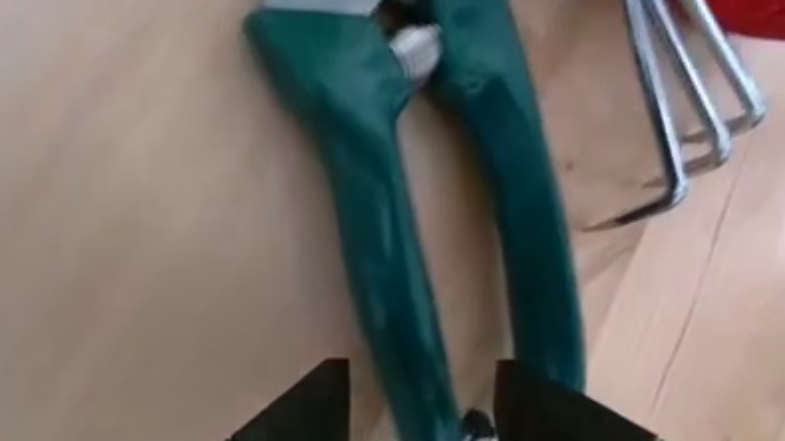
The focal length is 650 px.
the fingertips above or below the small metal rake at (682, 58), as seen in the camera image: Below.
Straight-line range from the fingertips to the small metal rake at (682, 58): 10 centimetres.
